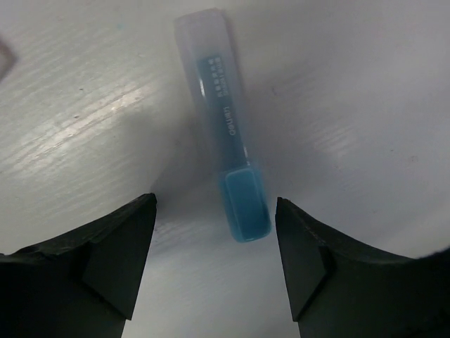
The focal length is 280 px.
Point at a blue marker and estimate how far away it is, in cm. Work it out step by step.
Position in the image: (200, 31)
Edge pixels: (196, 13), (251, 240)
Size in pixels = √((251 − 196)² + (240 − 13)²) = 234 px
Actual size ≈ 11.6 cm
Distance = focal length × actual size ÷ size in pixels = 280 × 11.6 ÷ 234 = 13.9 cm
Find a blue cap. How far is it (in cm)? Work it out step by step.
Position in the image: (241, 184)
Edge pixels: (225, 209), (265, 199)
Size in pixels = √((265 − 225)² + (209 − 199)²) = 41 px
Actual size ≈ 2.2 cm
Distance = focal length × actual size ÷ size in pixels = 280 × 2.2 ÷ 41 = 15.0 cm
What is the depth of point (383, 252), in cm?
7.7
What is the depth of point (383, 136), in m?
0.16
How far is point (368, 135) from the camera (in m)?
0.16
